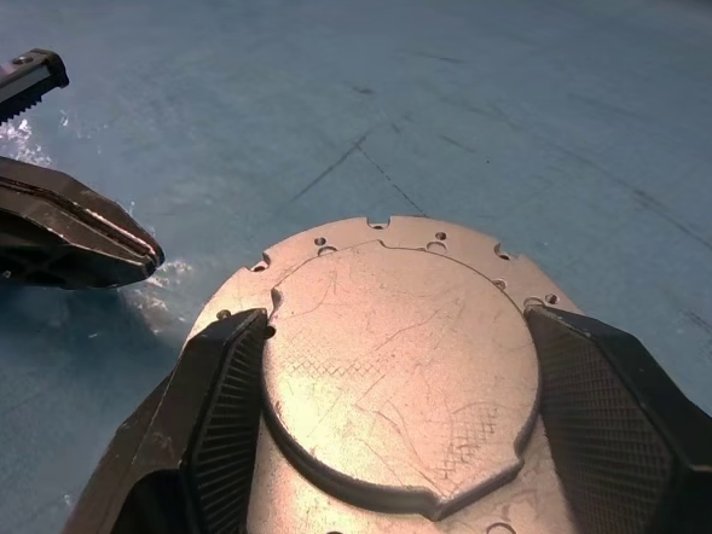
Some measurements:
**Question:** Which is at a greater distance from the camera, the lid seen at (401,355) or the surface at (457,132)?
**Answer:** surface at (457,132)

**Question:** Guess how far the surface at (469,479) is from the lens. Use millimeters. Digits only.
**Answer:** 82

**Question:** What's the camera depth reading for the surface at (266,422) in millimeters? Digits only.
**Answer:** 94

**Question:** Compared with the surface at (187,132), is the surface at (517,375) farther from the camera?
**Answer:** No.

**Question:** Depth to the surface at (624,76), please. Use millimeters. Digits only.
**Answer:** 284

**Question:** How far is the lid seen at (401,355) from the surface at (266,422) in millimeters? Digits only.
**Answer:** 30

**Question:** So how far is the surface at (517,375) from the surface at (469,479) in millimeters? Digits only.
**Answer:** 24

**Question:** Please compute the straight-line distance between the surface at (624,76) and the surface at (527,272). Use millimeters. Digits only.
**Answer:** 229

